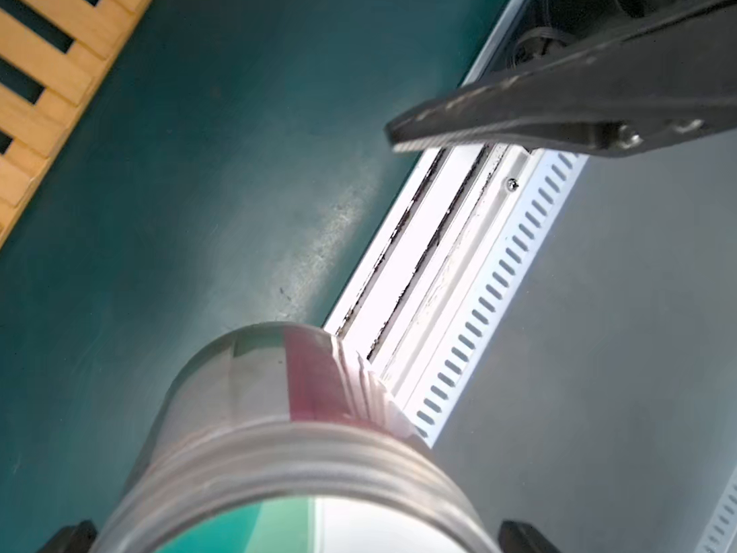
Check whether the distance from the camera to the spot at pixel (331, 91) is below 0.7 meters.
=> Yes
Check whether the distance from the camera to the jar at (290, 469) is below 0.1 meters.
=> Yes
Check whether the distance from the camera to the spot at pixel (634, 106) is below 0.07 meters.
=> No
